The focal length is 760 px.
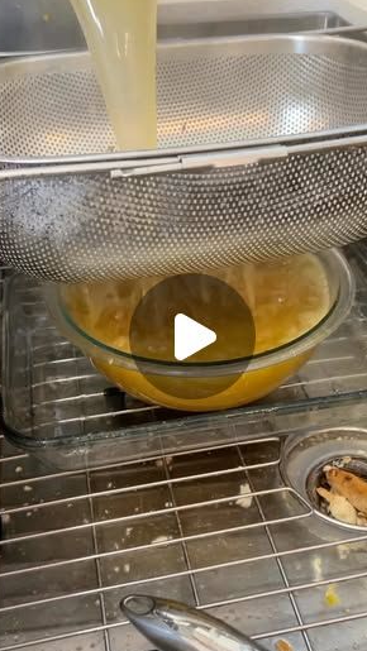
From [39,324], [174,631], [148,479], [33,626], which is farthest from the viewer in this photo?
[39,324]

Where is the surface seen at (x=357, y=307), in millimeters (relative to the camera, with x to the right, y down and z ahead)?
(144, -15, 631)

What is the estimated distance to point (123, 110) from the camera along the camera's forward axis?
59cm

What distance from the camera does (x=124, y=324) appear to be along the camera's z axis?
53cm

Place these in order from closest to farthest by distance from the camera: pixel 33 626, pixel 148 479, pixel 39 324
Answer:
pixel 33 626, pixel 148 479, pixel 39 324

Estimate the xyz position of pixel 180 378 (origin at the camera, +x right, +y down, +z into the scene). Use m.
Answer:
(0.00, 0.03, 0.49)

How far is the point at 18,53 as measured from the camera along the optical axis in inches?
24.9

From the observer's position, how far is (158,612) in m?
0.35

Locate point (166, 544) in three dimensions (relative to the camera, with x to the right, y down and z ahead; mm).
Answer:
(-11, 135, 469)

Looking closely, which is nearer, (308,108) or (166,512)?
(166,512)

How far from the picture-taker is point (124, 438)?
1.56ft

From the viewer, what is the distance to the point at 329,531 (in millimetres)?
486

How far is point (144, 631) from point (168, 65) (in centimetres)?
48

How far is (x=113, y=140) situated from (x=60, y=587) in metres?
0.39

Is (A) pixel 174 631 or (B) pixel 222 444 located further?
(B) pixel 222 444

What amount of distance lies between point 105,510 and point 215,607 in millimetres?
102

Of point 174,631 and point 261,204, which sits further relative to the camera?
point 261,204

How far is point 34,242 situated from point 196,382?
13 centimetres

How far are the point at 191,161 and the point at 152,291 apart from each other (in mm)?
161

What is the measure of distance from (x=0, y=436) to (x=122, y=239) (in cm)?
18

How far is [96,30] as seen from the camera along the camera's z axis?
0.57m

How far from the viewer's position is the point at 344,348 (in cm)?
61

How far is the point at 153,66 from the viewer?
0.59m
